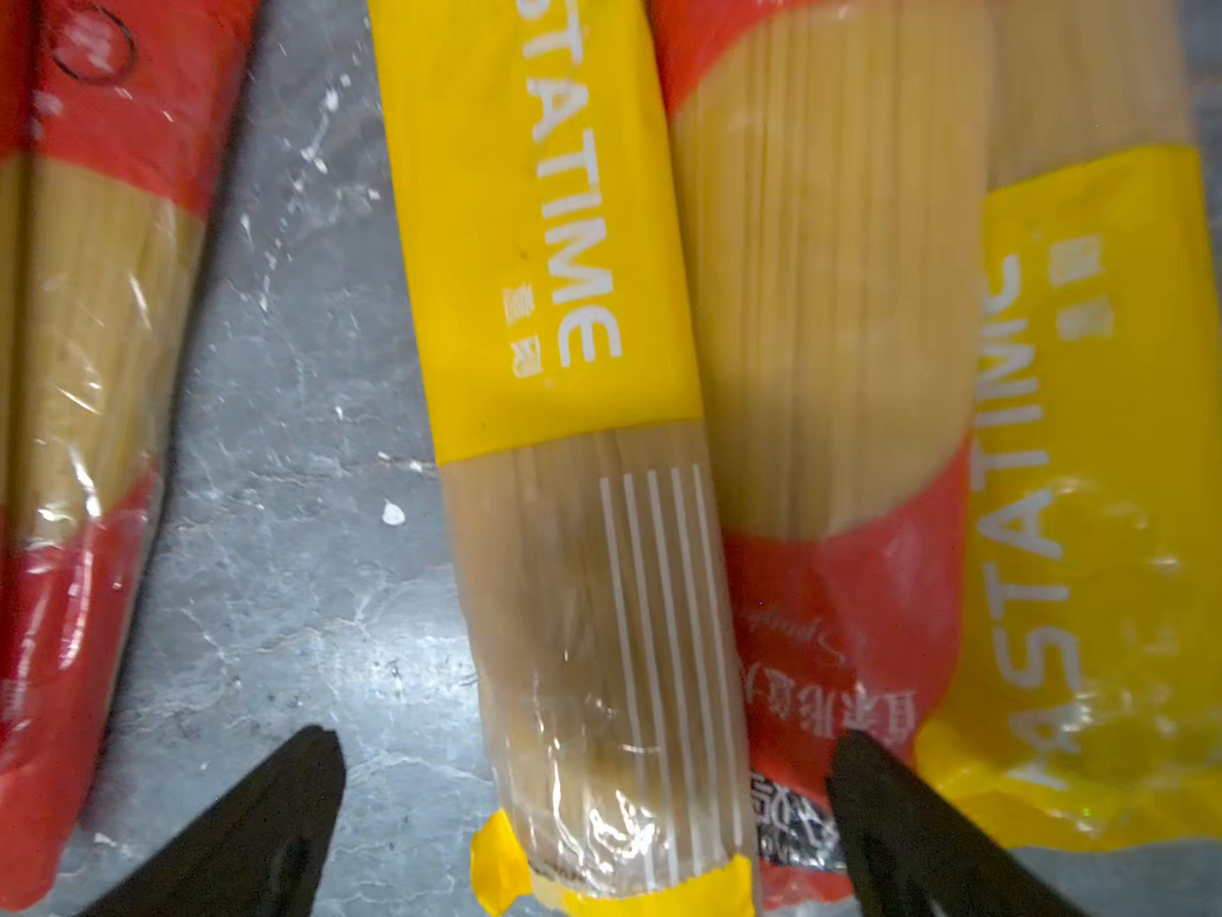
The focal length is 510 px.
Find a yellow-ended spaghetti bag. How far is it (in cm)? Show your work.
Pixel: (1098, 740)
Opposite edges: (1000, 122), (1128, 845)
Apparent size = sqrt((1128 - 1000)^2 + (845 - 122)^2) = 734 px
Actual size: about 17.0 cm
Depth = focal length * actual size / apparent size = 510 * 17.0 / 734 = 11.8 cm
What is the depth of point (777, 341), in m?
0.123
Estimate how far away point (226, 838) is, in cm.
6.3
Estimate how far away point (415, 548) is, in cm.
17.1
